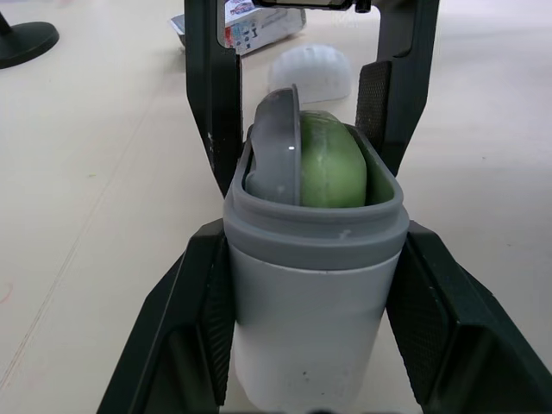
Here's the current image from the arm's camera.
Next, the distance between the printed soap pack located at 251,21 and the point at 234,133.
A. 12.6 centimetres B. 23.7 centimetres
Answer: B.
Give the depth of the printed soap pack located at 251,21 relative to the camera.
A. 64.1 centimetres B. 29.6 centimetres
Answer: B.
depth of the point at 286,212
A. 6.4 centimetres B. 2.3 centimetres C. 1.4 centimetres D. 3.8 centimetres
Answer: A.
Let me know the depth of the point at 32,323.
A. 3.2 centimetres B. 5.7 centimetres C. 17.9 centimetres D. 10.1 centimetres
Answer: C.
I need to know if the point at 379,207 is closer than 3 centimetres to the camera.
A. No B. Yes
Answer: A.
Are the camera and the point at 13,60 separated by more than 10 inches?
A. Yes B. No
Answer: A.
